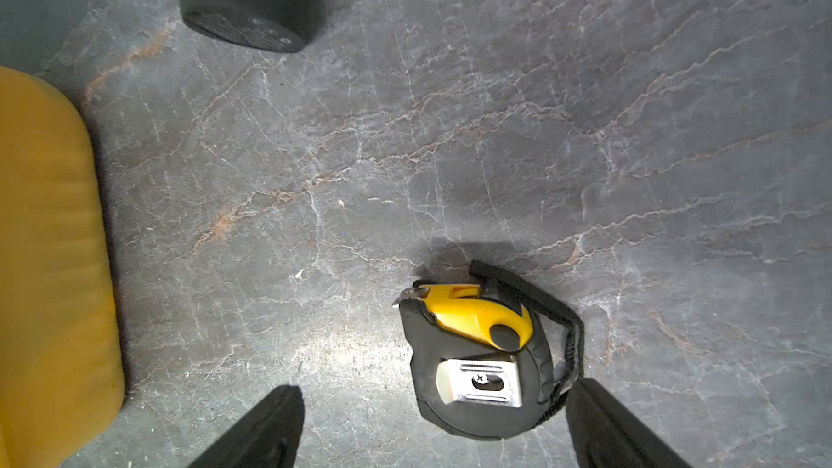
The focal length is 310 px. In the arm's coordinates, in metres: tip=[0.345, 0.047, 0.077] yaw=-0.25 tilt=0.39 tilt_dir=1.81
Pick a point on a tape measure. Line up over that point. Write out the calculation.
Tape measure: pixel (488, 391)
Going straight down, the gripper lands at: (452, 351)
Error right in the image ≈ 0.016 m
Error up in the image ≈ -0.015 m
Image right, in the arm's axes = (cos(yaw), sin(yaw)) = (cos(-0.25), sin(-0.25)) = (0.969, -0.247)
Image up, in the arm's axes = (-sin(yaw), cos(yaw)) = (0.247, 0.969)
Move = error right · image right + error up · image up = 0.016 · (0.969, -0.247) + (-0.015) · (0.247, 0.969) = (0.012, -0.018) m
Goal = tip + move = (0.345, 0.047) + (0.012, -0.018) = (0.357, 0.029) m
Distance to move = √(0.012² + (-0.018)²) = 0.022 m
Lined up to begin with (within 0.02 m)? 0.022 ≥ 0.02, so no
